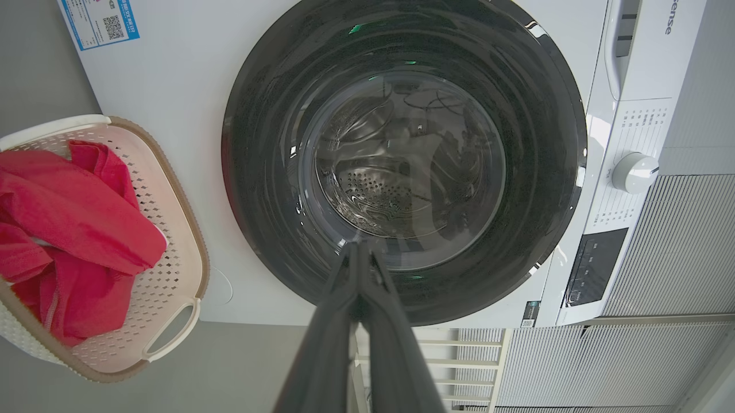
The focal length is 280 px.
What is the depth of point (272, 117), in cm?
32.9
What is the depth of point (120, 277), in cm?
31.5
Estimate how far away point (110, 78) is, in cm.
33.5
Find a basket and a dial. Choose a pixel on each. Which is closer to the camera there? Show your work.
Basket: pixel (113, 354), depth ≈ 29.3 cm
Dial: pixel (636, 168), depth ≈ 33.2 cm
Depths: 29.3 < 33.2
Closer: basket
